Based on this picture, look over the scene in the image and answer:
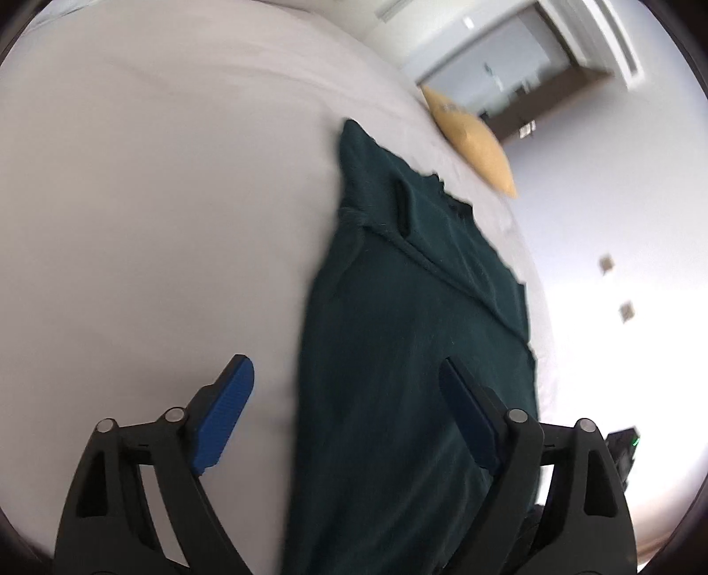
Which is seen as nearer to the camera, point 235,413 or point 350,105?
point 235,413

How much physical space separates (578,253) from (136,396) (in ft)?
6.727

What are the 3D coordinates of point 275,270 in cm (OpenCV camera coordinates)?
(-4.8, -1.3, 17.4)

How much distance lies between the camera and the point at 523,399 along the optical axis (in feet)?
1.087

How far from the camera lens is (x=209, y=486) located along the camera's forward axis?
0.316 ft

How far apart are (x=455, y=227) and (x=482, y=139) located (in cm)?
54.2

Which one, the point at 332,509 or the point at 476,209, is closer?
the point at 332,509

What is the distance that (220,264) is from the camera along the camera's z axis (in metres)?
0.150

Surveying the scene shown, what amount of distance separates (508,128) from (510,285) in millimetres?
2386

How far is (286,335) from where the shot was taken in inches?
6.33

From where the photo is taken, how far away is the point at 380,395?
0.583 feet

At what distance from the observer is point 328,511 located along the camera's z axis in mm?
119

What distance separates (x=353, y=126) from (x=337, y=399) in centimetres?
31.6

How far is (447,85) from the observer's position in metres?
2.337

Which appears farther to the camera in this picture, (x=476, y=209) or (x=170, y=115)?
(x=476, y=209)

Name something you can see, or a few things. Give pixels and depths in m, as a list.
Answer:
- white bed sheet (155, 199): 0.134 m
- dark green knitted garment (407, 345): 0.214 m
- yellow cushion (474, 137): 0.663 m

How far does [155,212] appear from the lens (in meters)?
0.132

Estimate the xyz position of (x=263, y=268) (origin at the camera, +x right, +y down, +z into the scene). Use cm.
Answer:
(-5.4, -1.4, 16.9)
